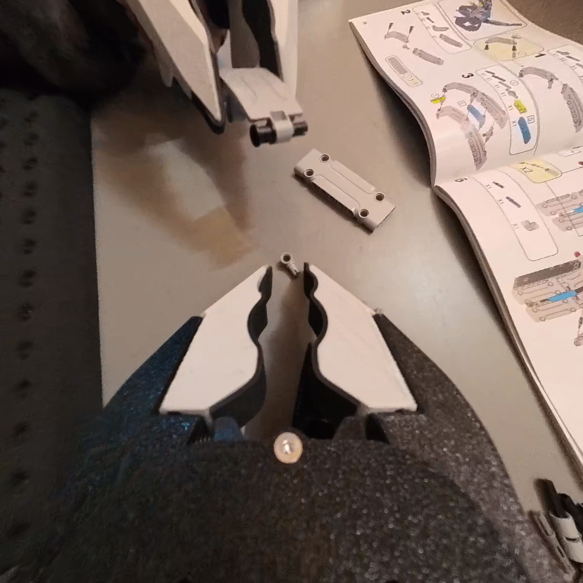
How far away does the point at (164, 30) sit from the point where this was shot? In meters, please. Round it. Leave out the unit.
0.09
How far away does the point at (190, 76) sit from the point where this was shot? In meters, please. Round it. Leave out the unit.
0.09
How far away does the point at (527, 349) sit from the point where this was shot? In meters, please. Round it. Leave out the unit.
0.14
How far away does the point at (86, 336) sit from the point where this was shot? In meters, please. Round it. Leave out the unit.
0.15
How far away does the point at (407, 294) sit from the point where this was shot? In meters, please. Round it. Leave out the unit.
0.15
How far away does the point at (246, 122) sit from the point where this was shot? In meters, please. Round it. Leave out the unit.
0.19
